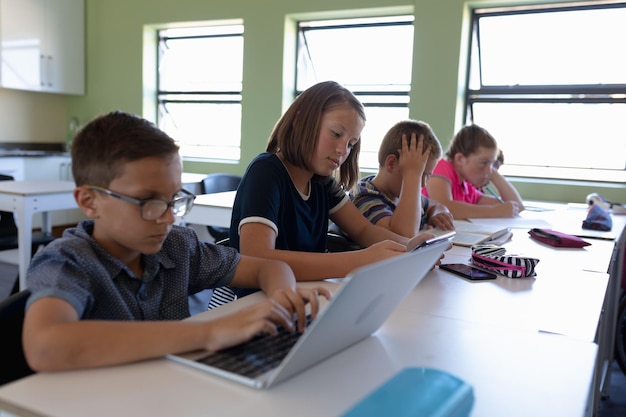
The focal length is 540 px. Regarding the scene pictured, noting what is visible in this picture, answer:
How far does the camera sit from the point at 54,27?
5293mm

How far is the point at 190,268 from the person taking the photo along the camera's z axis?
1083 mm

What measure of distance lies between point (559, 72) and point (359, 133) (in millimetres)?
3047

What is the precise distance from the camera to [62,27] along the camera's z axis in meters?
5.36

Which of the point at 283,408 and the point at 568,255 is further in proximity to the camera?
the point at 568,255

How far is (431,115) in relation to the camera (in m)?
4.08

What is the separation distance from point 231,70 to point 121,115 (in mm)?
4302

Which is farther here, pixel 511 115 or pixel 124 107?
pixel 124 107

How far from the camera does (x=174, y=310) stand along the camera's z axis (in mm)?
1010

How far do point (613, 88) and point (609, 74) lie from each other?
0.35 feet

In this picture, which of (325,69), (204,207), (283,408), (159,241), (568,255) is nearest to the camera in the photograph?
(283,408)

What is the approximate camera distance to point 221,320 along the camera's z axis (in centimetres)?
75

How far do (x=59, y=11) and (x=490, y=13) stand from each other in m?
4.07

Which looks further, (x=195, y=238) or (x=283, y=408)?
(x=195, y=238)

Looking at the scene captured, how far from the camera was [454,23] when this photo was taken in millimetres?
3918

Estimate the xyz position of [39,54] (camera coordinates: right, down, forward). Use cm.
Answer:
(-262, -148, 518)

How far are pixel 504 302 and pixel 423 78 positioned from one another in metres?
3.22

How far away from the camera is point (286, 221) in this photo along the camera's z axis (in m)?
1.44

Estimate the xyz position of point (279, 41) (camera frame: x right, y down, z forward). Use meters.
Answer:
(-0.29, -1.42, 4.60)

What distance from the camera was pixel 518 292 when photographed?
1.20 m

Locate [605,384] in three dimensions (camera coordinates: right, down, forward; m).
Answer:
(1.27, 0.76, 2.35)

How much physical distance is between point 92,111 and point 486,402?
5.68m

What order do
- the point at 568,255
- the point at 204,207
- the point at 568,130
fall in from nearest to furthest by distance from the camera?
the point at 568,255 → the point at 204,207 → the point at 568,130
